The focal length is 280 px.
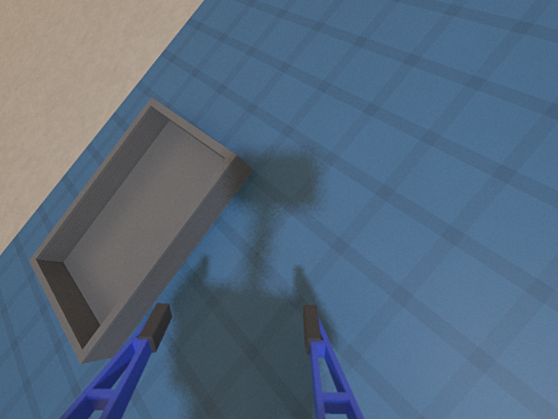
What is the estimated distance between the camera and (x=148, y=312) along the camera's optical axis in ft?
0.792

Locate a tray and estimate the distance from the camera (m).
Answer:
(133, 229), 0.273 m

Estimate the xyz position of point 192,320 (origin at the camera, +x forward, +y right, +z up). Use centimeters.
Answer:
(22.3, -7.0, -9.0)

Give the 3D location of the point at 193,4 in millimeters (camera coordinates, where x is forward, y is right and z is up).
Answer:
(1503, -458, 1104)

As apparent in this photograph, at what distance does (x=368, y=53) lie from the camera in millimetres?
234

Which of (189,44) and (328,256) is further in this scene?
(189,44)

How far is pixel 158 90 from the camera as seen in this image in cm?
32.7

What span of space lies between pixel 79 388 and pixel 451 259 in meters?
0.321

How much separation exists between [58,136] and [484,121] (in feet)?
6.767

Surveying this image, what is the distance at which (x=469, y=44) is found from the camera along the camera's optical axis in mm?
204

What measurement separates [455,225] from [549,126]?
0.083 metres

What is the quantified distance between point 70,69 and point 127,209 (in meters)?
2.132

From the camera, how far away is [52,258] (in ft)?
0.940

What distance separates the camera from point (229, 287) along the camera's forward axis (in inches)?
8.65

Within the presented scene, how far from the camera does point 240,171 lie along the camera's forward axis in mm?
232

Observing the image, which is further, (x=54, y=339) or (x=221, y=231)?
(x=54, y=339)

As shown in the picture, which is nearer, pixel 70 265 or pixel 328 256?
pixel 328 256

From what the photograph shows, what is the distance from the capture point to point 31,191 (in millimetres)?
1566
